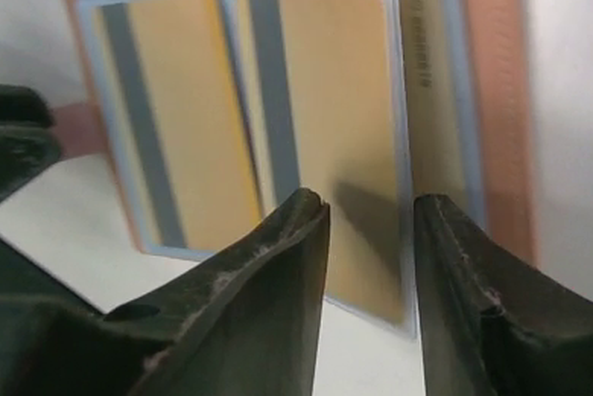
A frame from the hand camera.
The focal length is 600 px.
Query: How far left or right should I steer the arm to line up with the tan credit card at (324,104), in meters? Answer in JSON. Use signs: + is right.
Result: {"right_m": -0.012}
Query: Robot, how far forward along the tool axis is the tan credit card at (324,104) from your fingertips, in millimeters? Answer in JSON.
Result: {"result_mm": 25}
